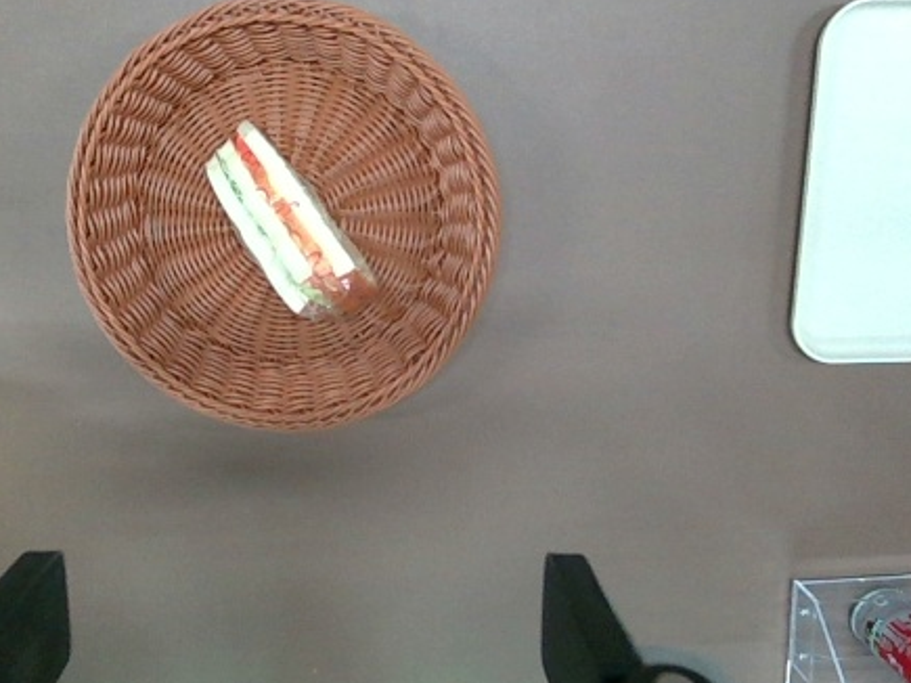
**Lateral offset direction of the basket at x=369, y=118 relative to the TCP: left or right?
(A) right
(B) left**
A

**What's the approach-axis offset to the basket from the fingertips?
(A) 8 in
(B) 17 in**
B

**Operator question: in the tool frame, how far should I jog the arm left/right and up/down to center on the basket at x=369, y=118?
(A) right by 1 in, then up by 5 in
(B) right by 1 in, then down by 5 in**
A

